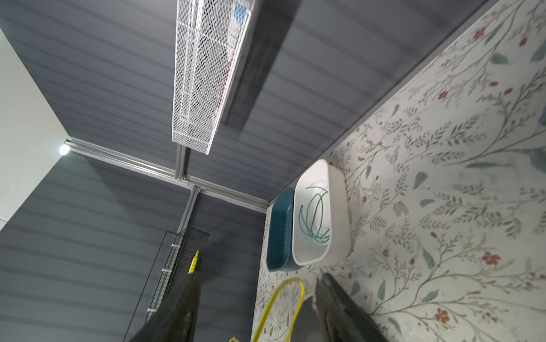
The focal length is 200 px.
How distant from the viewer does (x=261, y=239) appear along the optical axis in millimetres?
1007

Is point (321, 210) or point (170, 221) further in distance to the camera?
point (170, 221)

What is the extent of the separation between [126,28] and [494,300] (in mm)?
757

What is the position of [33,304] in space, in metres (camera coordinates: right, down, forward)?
(-0.757, 0.396, 0.584)

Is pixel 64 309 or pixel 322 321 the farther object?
pixel 64 309

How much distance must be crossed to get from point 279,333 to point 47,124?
1.05 meters

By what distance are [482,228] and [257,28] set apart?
48.2 centimetres

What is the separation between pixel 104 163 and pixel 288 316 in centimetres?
93.8

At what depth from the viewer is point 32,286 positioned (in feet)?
1.97

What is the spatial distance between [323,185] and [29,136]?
98.4 centimetres

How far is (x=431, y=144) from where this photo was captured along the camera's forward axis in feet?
1.18

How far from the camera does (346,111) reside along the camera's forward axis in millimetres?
577

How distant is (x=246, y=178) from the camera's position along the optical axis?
0.92 metres

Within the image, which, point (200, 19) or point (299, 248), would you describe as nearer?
point (200, 19)

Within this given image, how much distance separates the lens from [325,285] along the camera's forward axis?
0.09 metres

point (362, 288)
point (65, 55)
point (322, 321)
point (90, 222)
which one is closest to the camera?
point (322, 321)

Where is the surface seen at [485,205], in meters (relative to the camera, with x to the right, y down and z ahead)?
(0.266, 0.041, 0.275)

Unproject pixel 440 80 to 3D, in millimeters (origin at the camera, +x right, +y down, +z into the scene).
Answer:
(297, -151, 381)

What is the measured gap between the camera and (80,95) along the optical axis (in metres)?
0.61

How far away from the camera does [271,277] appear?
758 mm

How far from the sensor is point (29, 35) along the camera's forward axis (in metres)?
0.47

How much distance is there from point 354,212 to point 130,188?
0.89m

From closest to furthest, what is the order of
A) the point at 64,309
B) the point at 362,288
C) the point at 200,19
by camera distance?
the point at 200,19 → the point at 362,288 → the point at 64,309
